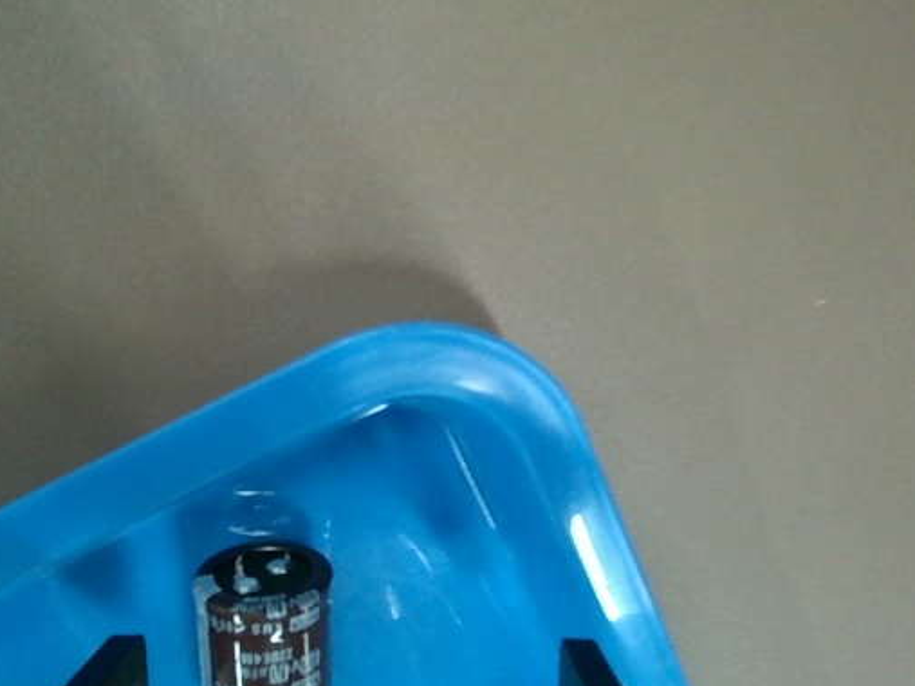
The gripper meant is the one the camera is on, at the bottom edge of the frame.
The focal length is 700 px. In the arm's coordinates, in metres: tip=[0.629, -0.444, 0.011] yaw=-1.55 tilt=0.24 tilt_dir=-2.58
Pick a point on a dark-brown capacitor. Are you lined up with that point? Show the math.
Dark-brown capacitor: at (268, 665)
Going straight down, the gripper lands at: (349, 639)
Offset right in the picture ≈ -0.019 m
Offset up in the picture ≈ 0.013 m (as if seen from straight overhead; perspective puts the point's pixel below the landing spot)
Picture right, in the arm's axes = (cos(yaw), sin(yaw)) = (cos(-1.55), sin(-1.55)) = (0.021, -1.000)
Picture up, in the arm's axes = (-sin(yaw), cos(yaw)) = (1.000, 0.021)
Move = offset right · picture right + offset up · picture up = -0.019 · (0.021, -1.000) + 0.013 · (1.000, 0.021) = (0.013, 0.019) m
Target = tip + move = (0.629, -0.444) + (0.013, 0.019) = (0.642, -0.425) m
Length of the move = √(0.013² + 0.019²) = 0.023 m
Lined up (within 0.02 m)? 0.023 ≥ 0.02, so no
